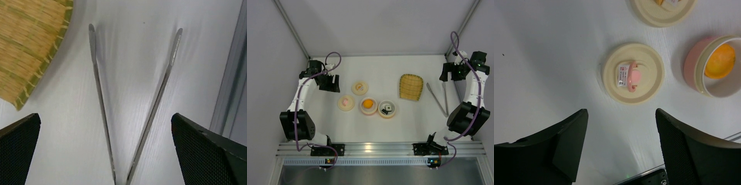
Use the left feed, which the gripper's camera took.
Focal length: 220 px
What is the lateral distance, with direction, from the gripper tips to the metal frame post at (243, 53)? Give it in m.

0.201 m right.

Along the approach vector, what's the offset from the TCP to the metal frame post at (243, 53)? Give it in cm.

16.3 cm.

